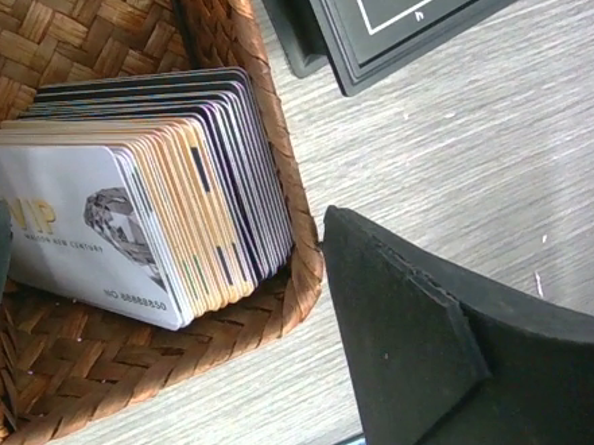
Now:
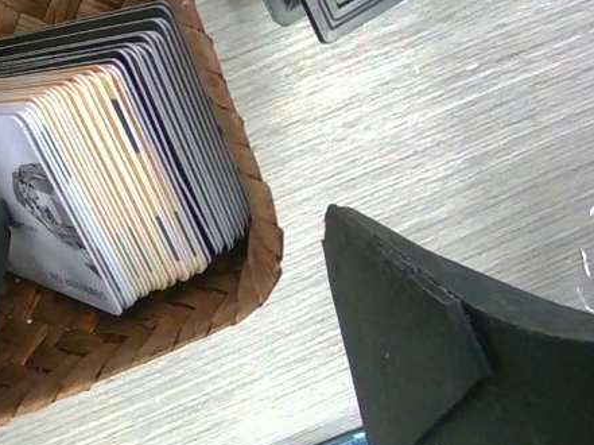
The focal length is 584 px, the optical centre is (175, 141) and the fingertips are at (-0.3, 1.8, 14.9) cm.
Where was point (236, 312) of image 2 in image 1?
[282, 326]
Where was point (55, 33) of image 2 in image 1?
[122, 84]
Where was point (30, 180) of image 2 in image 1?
[107, 202]
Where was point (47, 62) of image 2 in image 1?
[119, 111]
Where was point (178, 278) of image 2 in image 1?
[229, 300]
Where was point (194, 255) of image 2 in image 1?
[244, 280]
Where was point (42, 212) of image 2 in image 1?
[113, 232]
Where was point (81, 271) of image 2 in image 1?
[146, 294]
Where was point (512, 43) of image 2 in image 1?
[482, 96]
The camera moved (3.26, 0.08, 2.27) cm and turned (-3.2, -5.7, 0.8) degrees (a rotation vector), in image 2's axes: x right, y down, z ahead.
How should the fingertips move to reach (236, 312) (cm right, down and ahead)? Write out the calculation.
In image 1: (282, 326)
Lens distortion: small
Corrected for the turn = (282, 326) rotated by (3.2, 5.7, -0.8) degrees = (344, 293)
Parallax in x = 344 - 236 = 108 px
Pixels from centre = 344 - 175 = 169 px
Depth = (focal length · move right - pixels from centre · move ahead) / parallax = (584 · 3.26 - 169 · 2.27) / 108 = (1903.84 - 383.63) / 108 = 1520.21 / 108 = 14.1 cm
Right of the camera = (x - centre x) · depth / focal length = (236 - 175) · 14.1 / 584 = 1.5 cm
Down from the camera = (y - centre y) · depth / focal length = (312 - 141) · 14.1 / 584 = 4.1 cm
From the fingertips = (right, down, depth) - fingertips = (1.5, 4.1, 14.1) - (-0.3, 1.8, 14.9) = (1.8, 2.3, -0.8) cm
Would closing now pinch that exact spot? yes
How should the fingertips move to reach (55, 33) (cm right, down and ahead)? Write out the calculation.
In image 1: (122, 84)
Lens distortion: small
Corrected for the turn = (122, 84) rotated by (3.2, 5.7, -0.8) degrees = (179, 51)
Parallax in x = 179 - 55 = 124 px
Pixels from centre = 179 - 175 = 4 px
Depth = (focal length · move right - pixels from centre · move ahead) / parallax = (584 · 3.26 - 4 · 2.27) / 124 = (1903.84 - 9.08) / 124 = 1894.76 / 124 = 15.3 cm
Right of the camera = (x - centre x) · depth / focal length = (55 - 175) · 15.3 / 584 = -3.1 cm
Down from the camera = (y - centre y) · depth / focal length = (33 - 141) · 15.3 / 584 = -2.8 cm
From the fingertips = (right, down, depth) - fingertips = (-3.1, -2.8, 15.3) - (-0.3, 1.8, 14.9) = (-2.8, -4.6, 0.4) cm
Would closing now pinch that exact spot? no
